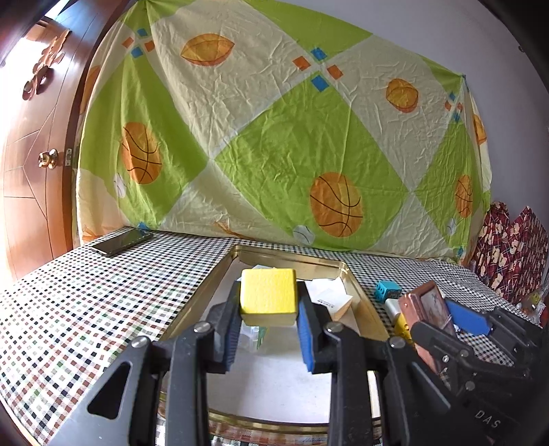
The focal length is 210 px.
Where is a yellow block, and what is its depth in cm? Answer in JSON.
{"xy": [267, 291], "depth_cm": 10.0}
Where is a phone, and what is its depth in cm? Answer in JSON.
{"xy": [115, 245], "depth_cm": 36.0}
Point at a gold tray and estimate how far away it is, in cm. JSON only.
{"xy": [307, 267], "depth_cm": 35.3}
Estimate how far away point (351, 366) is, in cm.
5.5
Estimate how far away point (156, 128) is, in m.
0.418
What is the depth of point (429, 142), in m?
0.462
